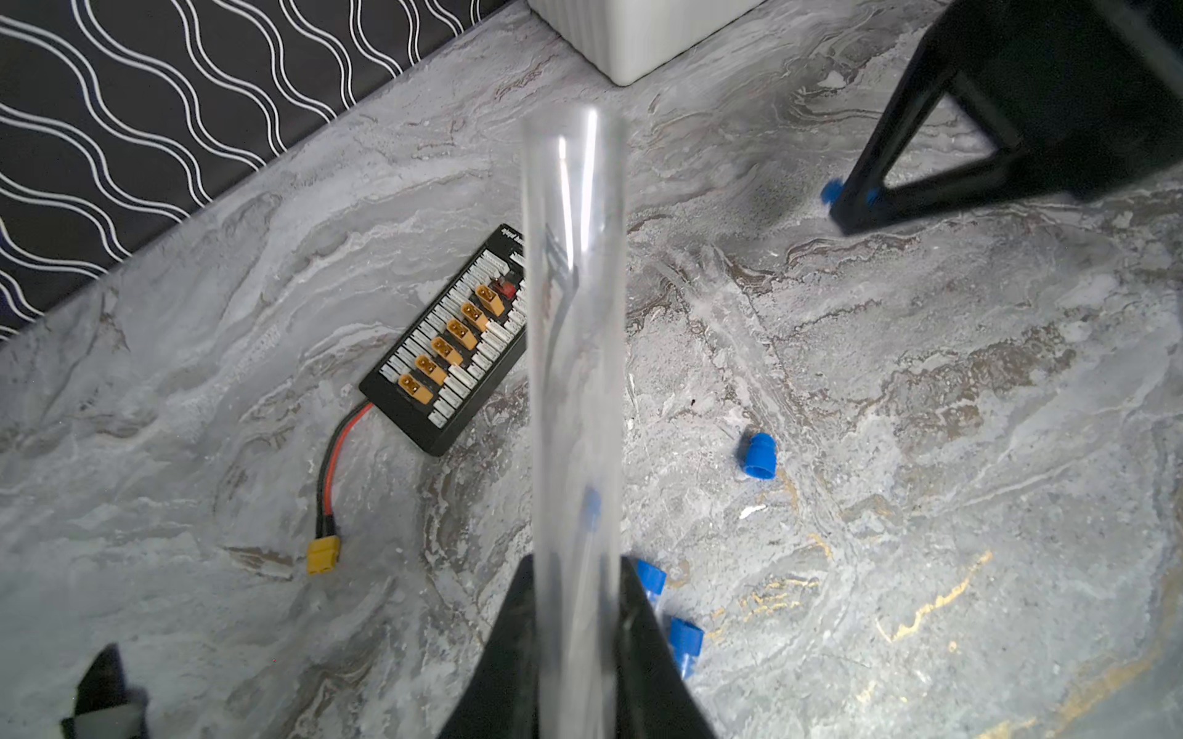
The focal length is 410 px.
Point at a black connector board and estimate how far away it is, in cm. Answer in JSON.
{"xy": [433, 380], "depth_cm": 25.6}
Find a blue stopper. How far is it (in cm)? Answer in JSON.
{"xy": [761, 452], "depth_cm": 22.6}
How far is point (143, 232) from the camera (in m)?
0.377
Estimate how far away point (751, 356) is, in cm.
25.7
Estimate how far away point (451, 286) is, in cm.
28.0
